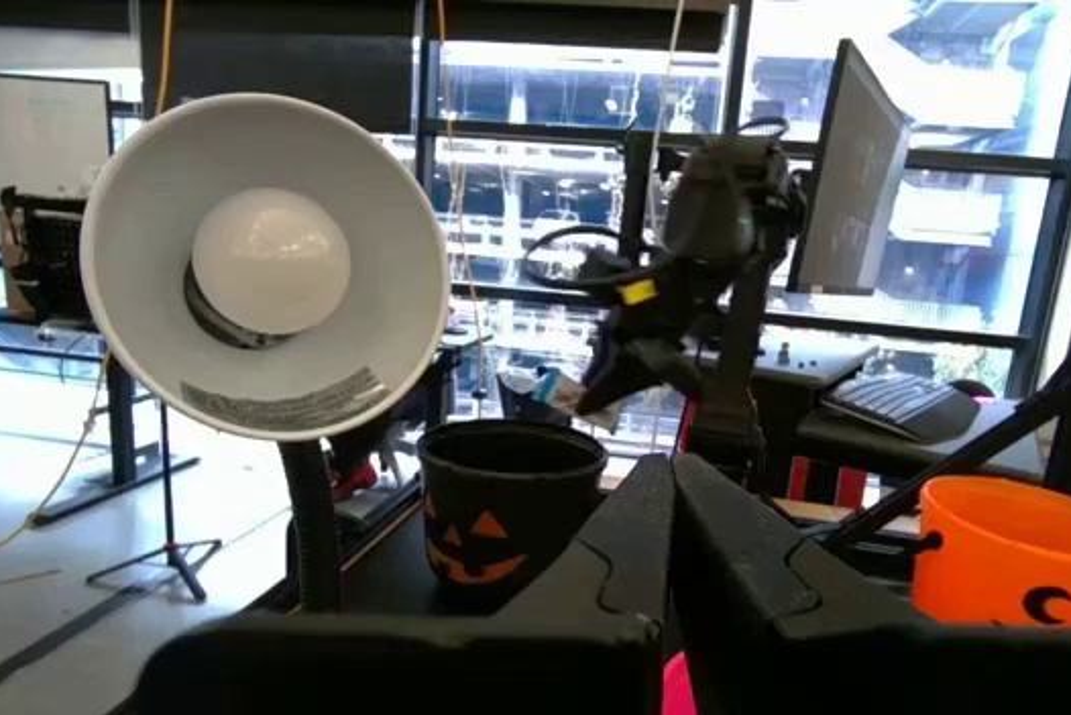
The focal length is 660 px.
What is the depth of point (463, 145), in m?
3.298
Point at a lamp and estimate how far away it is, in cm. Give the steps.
Location: (261, 265)
Endpoints: (181, 410), (433, 216)
Span in the image = sqrt((433 - 181)**2 + (410 - 216)**2) = 318 px
True span ~ 12.3 cm
Depth = focal length * true span / span in the image = 660 * 12.3 / 318 = 25.5 cm
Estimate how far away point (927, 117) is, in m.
2.988
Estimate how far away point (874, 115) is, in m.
1.118
